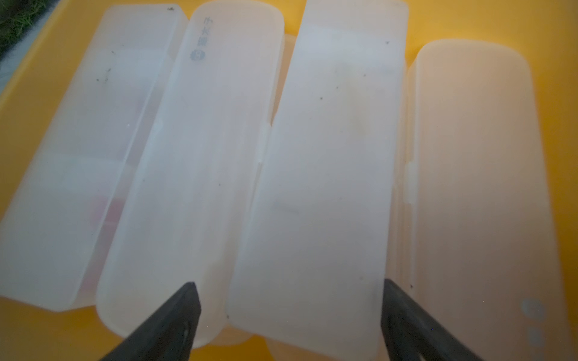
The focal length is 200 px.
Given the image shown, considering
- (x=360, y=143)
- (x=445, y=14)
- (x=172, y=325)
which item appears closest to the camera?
(x=172, y=325)

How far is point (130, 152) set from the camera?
12.6 cm

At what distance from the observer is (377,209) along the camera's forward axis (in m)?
0.100

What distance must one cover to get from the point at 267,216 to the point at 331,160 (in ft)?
0.145

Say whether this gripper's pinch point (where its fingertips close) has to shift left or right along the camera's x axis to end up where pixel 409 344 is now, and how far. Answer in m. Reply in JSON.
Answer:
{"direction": "right", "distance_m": 0.045}

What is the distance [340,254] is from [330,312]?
0.024 metres

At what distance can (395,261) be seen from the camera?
116 millimetres

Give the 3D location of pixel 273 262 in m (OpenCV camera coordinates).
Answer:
(-0.006, 0.039, 0.098)

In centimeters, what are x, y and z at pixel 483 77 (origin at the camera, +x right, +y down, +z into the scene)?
(13.5, -6.3, 13.8)

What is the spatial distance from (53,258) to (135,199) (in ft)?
0.165

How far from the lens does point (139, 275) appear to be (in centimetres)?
10.7

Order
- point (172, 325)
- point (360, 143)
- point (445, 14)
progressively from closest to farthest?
point (172, 325) → point (360, 143) → point (445, 14)

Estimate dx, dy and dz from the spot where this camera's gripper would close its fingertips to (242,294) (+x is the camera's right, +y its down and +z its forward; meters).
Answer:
(-0.021, 0.001, 0.000)

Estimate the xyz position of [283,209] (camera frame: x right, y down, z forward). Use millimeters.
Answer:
(-1, 16, 105)

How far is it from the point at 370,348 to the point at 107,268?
0.136 meters

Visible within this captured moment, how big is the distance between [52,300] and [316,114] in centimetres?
17.0

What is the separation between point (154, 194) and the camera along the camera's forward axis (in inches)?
4.66

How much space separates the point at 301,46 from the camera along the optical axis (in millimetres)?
136

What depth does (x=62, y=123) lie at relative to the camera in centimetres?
13.4

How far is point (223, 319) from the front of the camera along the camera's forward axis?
0.101 m

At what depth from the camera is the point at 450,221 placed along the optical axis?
11.6cm

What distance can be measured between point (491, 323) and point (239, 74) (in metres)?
0.193

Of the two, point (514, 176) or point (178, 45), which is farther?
point (178, 45)

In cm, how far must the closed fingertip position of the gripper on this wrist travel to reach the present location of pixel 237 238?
3.6

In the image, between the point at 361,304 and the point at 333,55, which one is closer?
the point at 361,304

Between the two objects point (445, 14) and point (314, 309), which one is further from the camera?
point (445, 14)

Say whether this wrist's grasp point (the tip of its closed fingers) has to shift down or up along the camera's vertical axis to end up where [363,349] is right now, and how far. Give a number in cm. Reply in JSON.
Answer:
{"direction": "down", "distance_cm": 1.9}
